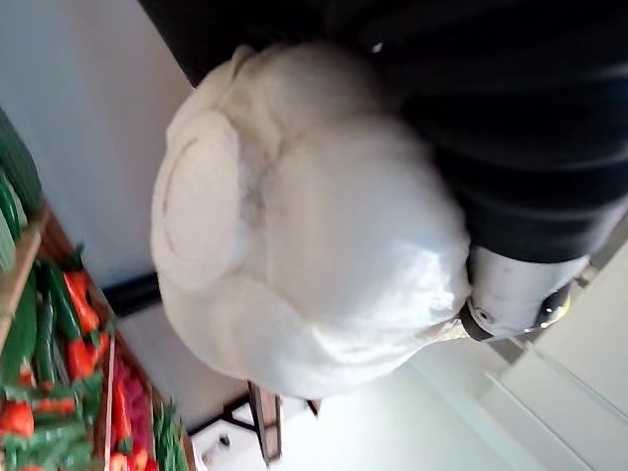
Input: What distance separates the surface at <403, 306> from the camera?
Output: Approximately 3.6 in
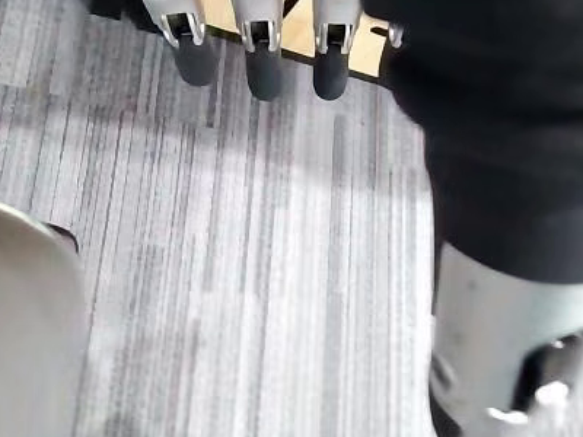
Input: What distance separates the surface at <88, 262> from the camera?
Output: Approximately 19.7 in
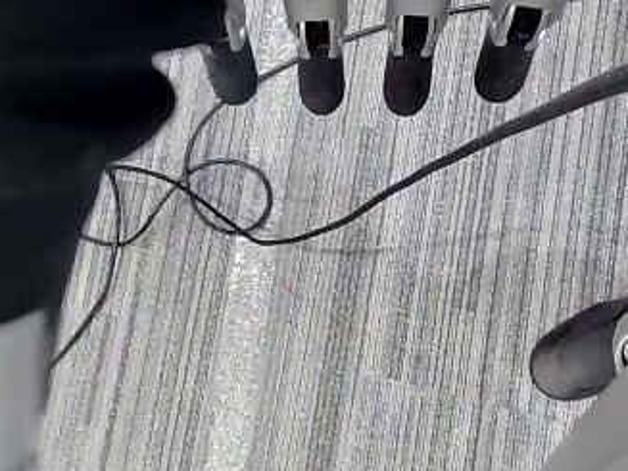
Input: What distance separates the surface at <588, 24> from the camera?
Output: Approximately 22.9 in
